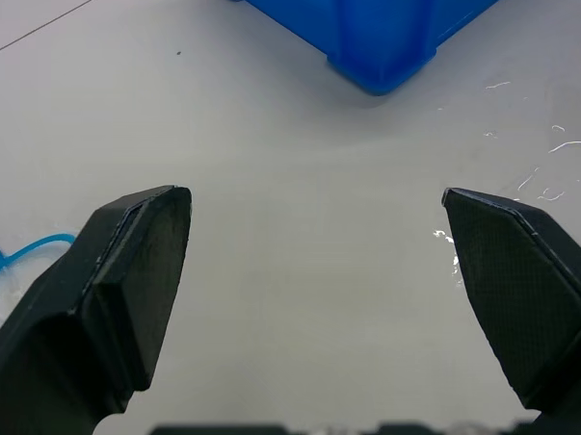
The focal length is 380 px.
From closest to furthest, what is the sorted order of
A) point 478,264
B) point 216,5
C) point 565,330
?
point 565,330 → point 478,264 → point 216,5

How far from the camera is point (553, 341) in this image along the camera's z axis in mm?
61

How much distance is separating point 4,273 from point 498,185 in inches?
9.78

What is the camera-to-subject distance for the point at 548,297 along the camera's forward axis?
0.202ft

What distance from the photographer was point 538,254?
0.210 ft

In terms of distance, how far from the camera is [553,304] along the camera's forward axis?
2.39 inches

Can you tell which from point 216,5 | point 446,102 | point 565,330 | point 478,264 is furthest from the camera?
point 216,5

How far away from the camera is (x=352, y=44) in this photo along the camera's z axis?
0.694 feet

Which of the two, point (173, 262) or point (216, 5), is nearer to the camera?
point (173, 262)

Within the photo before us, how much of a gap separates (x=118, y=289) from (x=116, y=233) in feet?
0.04

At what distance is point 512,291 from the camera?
7.1 cm

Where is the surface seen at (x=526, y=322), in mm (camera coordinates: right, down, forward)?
(42, 19, 67)

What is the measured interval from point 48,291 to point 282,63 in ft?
0.75

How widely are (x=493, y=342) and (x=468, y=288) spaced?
14mm

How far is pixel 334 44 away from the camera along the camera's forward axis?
0.737ft

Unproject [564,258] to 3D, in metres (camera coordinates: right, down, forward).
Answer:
(0.046, 0.007, 0.062)

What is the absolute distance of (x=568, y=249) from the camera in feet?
0.21

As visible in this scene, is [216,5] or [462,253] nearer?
[462,253]

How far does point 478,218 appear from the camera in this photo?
0.08 m

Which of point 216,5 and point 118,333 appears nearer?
point 118,333

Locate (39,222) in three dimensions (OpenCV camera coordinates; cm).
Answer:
(-13.7, 0.3, 20.8)

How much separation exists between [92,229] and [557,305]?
3.14 inches

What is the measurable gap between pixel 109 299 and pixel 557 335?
72 mm
